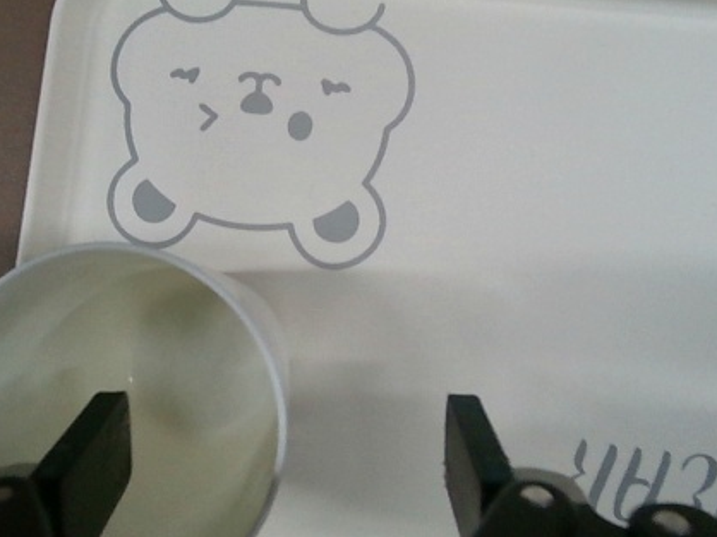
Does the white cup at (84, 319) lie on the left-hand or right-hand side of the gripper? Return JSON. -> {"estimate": "left"}
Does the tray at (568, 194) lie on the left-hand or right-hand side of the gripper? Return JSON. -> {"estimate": "right"}
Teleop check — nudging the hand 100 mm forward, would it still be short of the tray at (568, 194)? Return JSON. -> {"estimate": false}
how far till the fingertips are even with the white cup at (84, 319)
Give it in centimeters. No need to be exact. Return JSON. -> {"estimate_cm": 2}
